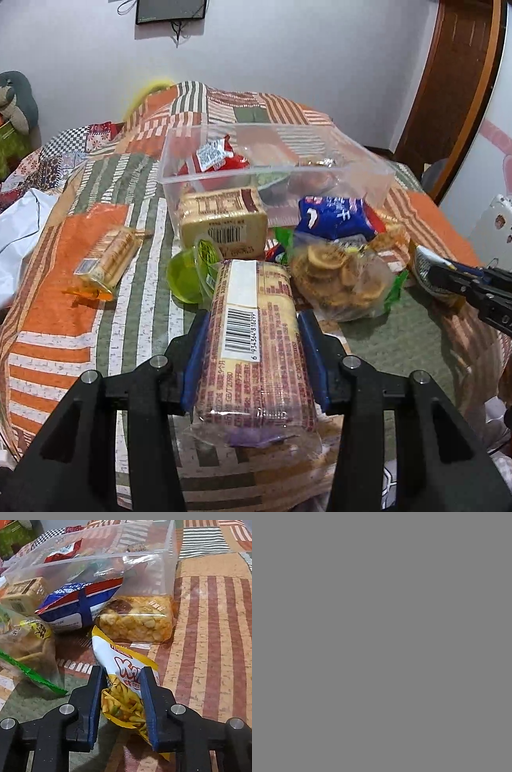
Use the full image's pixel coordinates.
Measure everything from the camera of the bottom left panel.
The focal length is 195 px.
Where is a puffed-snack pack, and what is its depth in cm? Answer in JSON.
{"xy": [138, 618], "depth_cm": 17.9}
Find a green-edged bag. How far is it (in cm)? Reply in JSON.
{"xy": [25, 637], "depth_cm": 14.9}
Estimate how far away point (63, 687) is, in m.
0.155
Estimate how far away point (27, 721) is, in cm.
13.4
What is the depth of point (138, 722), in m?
0.095
